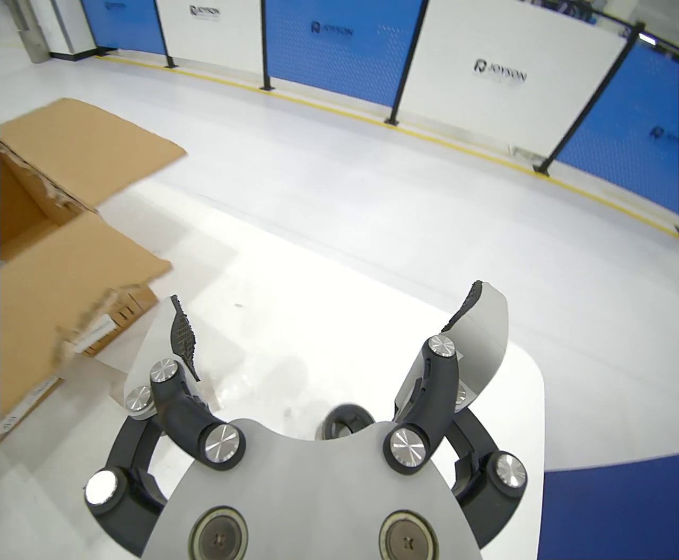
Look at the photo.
nearest to cam (point (344, 397)|point (142, 108)) ... point (344, 397)
nearest to cam (point (86, 175)|point (270, 220)) ... point (86, 175)
point (267, 149) distance from lens ... 185 centimetres
depth at point (414, 148) ... 207 centimetres
point (426, 72) distance to camera ... 196 centimetres
point (344, 397) ↔ point (86, 175) distance ... 38 centimetres
